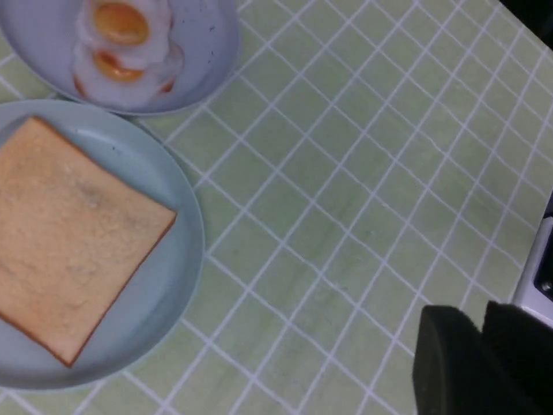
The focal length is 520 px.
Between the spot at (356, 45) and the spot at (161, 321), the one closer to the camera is the spot at (161, 321).
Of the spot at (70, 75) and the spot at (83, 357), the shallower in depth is the spot at (83, 357).
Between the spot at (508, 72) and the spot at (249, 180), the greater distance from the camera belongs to the spot at (508, 72).
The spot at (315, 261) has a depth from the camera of 16.3in.
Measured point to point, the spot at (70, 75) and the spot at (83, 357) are 8.0in apart.
